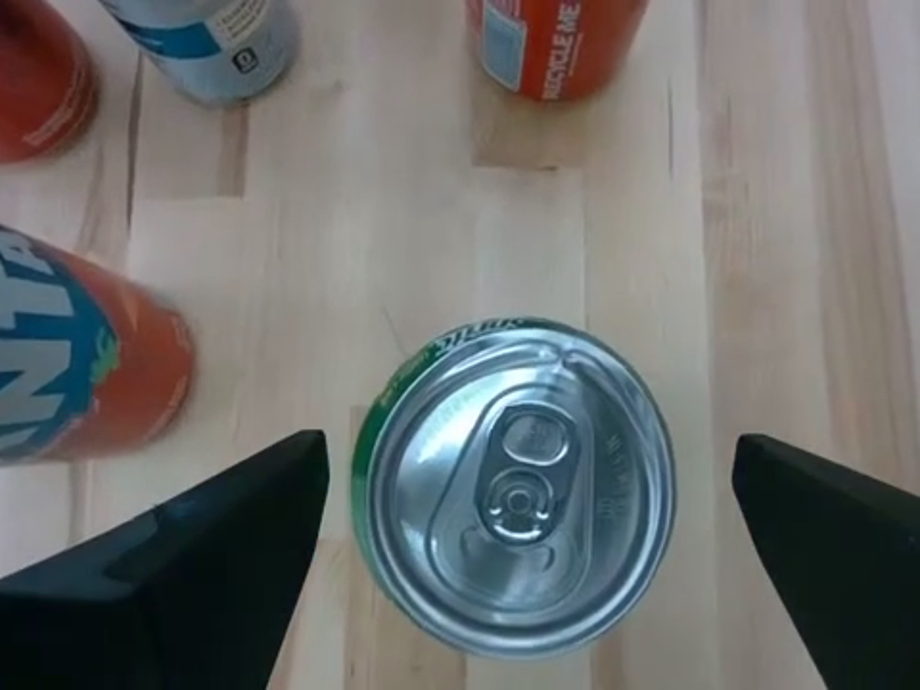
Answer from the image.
Does the red can near (25, 361) come before or after the image centre in a right-to-left scan?
A. after
B. before

A.

Would shoving the red can near (25, 361) leftward bring it closer to the middle of the picture?
A. no
B. yes

A.

